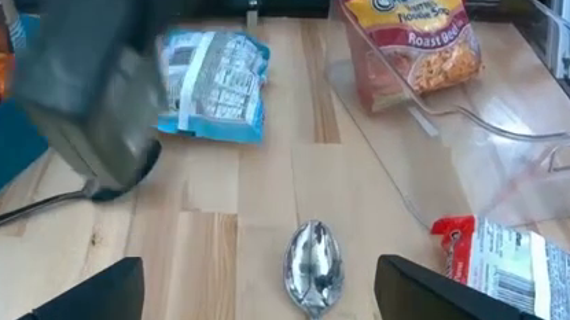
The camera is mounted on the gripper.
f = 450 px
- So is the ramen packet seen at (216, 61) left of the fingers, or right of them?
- The ramen packet seen at (216, 61) is positioned to the gripper's left.
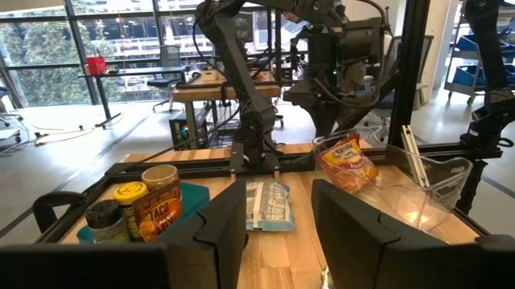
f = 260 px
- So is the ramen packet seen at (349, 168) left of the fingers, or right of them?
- The ramen packet seen at (349, 168) is positioned to the gripper's right.
